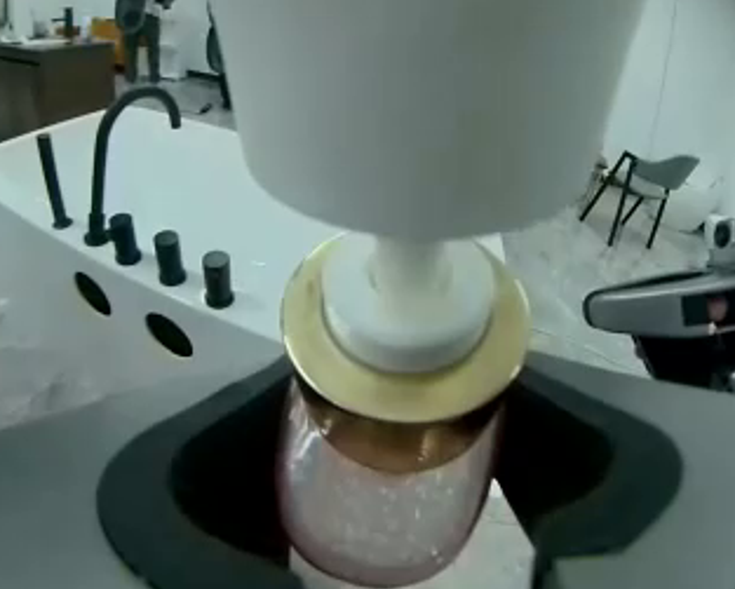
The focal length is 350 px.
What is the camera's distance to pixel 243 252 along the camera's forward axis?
0.673m

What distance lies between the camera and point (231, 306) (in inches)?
22.50

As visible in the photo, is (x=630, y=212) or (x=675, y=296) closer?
(x=675, y=296)

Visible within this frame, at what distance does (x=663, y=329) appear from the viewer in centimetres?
19.3

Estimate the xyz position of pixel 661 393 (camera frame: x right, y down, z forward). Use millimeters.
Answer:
(69, 28, 73)

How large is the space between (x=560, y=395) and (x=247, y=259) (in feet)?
2.113

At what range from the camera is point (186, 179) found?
0.831m

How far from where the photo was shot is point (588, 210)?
2385mm

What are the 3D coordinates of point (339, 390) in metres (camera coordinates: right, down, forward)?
(-0.006, 0.023, 0.085)

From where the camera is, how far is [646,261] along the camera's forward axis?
215.3 cm

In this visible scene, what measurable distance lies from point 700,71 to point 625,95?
92.7 centimetres

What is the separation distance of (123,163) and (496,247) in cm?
103.1

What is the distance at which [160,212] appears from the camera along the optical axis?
0.712 metres

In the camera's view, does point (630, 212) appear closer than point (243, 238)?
No

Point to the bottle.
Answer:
[383,463]

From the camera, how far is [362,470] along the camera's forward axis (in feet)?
0.330

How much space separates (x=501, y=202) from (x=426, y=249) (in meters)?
0.021

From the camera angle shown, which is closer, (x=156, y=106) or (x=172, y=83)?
(x=156, y=106)
